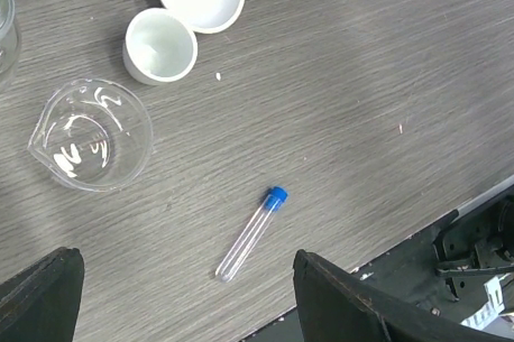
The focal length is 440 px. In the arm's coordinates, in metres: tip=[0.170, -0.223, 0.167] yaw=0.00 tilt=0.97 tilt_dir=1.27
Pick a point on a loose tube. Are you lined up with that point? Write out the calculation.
Loose tube: at (249, 234)
Where the gripper would land, going straight down: (96, 240)
Gap right in the picture ≈ 0.113 m
Gap up in the picture ≈ 0.002 m
Picture right, in the arm's axes = (cos(yaw), sin(yaw)) = (cos(0.00), sin(0.00)) = (1.000, 0.000)
Picture up, in the arm's axes = (-sin(yaw), cos(yaw)) = (0.000, 1.000)
Move = gap right × picture right + gap up × picture up = 0.113 × (1.000, 0.000) + 0.002 × (0.000, 1.000) = (0.113, 0.002) m
Goal = tip + move = (0.170, -0.223) + (0.113, 0.002) = (0.283, -0.221) m
Length of the move = √(0.113² + 0.002²) = 0.113 m
Lined up (within 0.02 m)? 0.113 ≥ 0.02, so no
